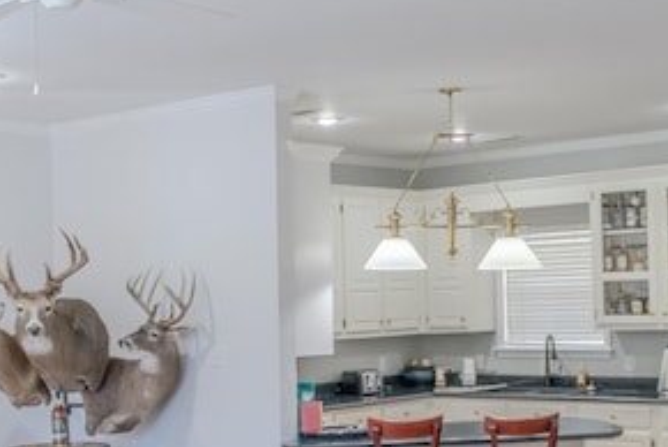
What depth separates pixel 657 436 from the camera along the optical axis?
7.37 m

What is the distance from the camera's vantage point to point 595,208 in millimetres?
7942

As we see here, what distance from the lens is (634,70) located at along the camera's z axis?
5.68m

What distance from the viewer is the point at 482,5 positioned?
4374 mm

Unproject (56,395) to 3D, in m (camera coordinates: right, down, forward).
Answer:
(-1.41, 0.87, 5.99)

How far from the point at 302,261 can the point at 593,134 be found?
2.79 meters

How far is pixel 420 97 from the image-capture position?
6.32 meters

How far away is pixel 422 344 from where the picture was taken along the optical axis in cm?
911

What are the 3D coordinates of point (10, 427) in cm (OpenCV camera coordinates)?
(-182, 114, 659)

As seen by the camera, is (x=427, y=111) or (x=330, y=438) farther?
(x=427, y=111)

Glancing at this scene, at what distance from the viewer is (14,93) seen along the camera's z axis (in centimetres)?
589

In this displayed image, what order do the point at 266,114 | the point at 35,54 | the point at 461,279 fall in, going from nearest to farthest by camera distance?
the point at 35,54 < the point at 266,114 < the point at 461,279

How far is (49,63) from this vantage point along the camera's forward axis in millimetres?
5173

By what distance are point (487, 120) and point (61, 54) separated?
3.00 meters

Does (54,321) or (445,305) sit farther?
(445,305)

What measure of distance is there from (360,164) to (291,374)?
10.6 feet

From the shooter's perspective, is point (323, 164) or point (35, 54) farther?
point (323, 164)

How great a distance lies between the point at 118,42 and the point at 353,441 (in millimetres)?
2167

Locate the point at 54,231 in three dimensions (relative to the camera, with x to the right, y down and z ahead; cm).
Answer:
(-163, 5, 689)

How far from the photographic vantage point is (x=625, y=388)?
317 inches

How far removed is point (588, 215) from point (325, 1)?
4556mm

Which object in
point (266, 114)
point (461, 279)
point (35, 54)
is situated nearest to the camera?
point (35, 54)

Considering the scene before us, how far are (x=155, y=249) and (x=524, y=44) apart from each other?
92.3 inches
